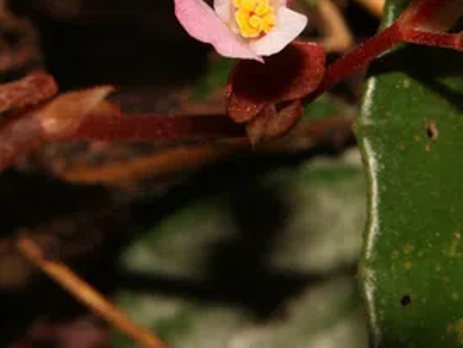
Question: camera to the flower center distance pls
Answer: 16.6 centimetres

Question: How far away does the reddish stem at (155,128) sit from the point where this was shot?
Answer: 17.8 centimetres

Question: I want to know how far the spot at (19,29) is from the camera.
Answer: 23.7 centimetres

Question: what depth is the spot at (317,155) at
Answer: 23.8 centimetres

